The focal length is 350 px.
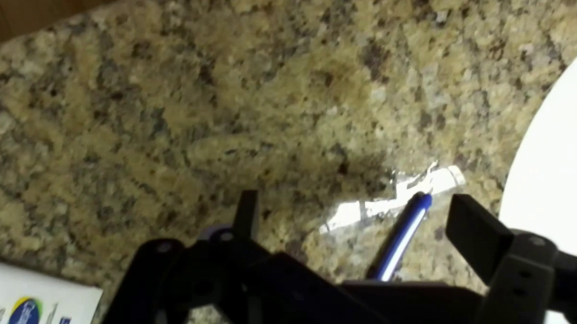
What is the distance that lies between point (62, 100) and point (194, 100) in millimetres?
82

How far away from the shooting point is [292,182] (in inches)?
8.76

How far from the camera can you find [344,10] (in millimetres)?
213

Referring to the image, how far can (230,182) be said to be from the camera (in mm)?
223

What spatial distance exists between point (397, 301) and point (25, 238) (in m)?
0.24

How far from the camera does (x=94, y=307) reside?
0.23m

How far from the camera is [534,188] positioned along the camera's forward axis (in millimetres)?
223

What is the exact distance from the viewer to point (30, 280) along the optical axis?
0.22 m

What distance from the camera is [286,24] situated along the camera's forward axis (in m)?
0.21

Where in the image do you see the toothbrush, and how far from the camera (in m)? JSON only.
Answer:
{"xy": [404, 236], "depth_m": 0.220}

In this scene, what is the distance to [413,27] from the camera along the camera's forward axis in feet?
0.70

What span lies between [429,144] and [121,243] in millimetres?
206

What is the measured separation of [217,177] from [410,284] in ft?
0.49

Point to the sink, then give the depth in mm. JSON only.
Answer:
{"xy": [559, 163], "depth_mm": 221}

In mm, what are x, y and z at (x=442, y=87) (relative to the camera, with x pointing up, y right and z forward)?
(46, 96, 217)

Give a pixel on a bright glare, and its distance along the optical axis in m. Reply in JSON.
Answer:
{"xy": [347, 215], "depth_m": 0.224}

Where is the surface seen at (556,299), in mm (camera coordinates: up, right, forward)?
(-45, 87, 114)
